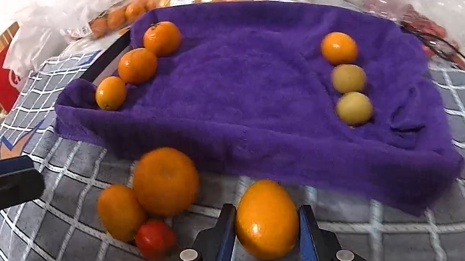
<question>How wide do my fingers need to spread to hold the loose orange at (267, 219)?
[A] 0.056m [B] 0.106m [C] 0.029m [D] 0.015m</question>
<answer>[C]</answer>
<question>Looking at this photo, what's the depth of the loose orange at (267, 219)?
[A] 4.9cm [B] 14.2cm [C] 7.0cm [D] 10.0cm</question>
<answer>[D]</answer>
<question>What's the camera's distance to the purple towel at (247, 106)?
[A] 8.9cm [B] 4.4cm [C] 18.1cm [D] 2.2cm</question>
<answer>[C]</answer>
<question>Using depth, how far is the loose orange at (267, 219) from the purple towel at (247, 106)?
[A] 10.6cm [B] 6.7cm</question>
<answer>[A]</answer>
